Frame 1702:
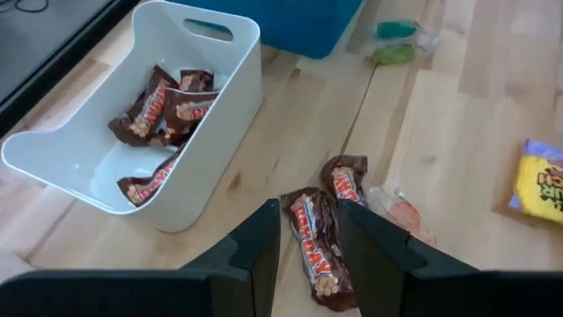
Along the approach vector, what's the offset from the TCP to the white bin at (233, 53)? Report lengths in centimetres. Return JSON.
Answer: {"answer_cm": 21.5}
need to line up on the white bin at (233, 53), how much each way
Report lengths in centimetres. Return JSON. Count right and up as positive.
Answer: {"right_cm": -6.3, "up_cm": 6.0}
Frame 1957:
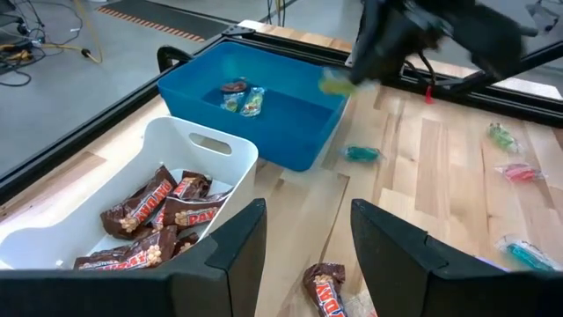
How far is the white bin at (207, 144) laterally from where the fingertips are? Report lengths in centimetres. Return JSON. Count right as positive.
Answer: {"right_cm": -10.8}
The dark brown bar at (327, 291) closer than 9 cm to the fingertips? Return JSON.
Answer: {"answer": false}
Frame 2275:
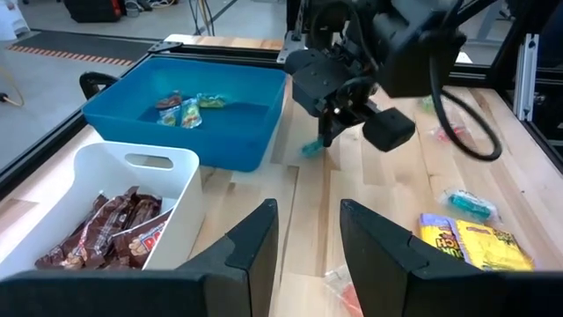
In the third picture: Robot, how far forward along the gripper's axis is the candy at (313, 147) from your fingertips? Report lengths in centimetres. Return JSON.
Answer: {"answer_cm": 31.0}
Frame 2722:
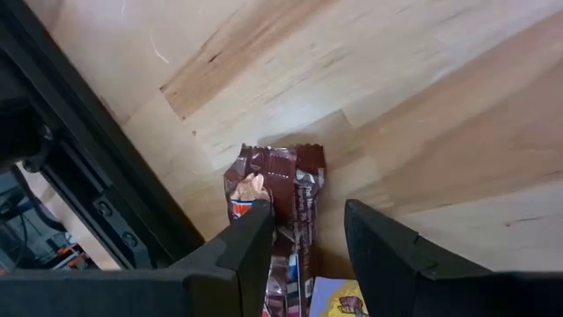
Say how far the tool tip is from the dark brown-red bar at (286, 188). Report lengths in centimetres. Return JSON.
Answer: {"answer_cm": 1.6}
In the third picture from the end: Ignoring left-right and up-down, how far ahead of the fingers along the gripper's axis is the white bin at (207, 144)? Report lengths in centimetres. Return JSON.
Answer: {"answer_cm": 24.8}
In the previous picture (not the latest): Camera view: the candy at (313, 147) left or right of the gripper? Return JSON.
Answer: {"answer": "right"}
